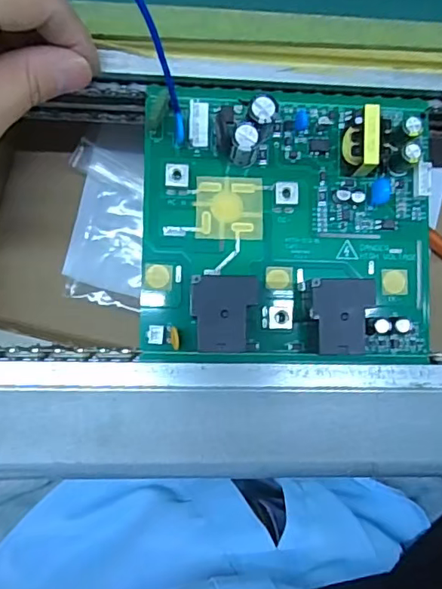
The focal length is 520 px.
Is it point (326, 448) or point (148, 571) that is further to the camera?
point (148, 571)

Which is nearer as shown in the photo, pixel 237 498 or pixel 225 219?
pixel 225 219

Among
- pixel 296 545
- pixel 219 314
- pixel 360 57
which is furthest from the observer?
pixel 296 545

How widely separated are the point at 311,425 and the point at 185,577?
0.150 metres

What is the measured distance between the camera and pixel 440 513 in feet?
1.271

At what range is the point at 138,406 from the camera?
0.702 feet

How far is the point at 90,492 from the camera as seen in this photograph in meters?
0.346

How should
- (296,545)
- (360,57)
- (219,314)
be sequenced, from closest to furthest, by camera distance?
(219,314)
(360,57)
(296,545)

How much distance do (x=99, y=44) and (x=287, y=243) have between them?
11.7 centimetres

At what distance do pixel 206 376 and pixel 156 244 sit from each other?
0.062 meters

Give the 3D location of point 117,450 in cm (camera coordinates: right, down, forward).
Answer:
(-4.2, 6.3, 21.1)

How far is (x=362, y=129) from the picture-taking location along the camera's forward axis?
218 millimetres

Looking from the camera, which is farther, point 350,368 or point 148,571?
point 148,571

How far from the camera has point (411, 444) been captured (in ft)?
0.725

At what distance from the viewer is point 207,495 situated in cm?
33.0

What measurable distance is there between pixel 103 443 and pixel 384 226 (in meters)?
0.154

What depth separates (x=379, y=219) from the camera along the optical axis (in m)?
0.236

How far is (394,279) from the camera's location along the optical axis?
0.236 m

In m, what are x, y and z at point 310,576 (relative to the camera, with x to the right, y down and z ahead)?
(0.054, 0.171, 0.316)

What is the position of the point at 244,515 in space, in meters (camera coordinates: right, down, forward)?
(0.014, 0.133, 0.313)

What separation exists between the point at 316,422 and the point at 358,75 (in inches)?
6.15

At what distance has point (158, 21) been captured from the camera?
22.1 cm

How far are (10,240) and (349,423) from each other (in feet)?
0.764
